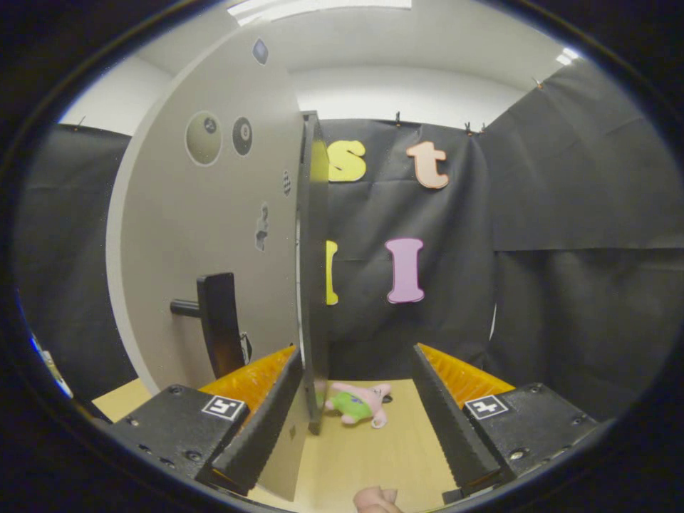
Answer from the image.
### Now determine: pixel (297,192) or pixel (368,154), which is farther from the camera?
Pixel (368,154).

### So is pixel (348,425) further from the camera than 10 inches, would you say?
Yes.

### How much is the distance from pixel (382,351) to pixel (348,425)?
17.8 inches.

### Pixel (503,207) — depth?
29.5 inches.

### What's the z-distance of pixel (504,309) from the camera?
29.8 inches.

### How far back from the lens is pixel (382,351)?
36.8 inches.

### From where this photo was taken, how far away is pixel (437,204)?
35.2 inches.

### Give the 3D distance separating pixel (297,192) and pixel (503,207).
32.3 inches.

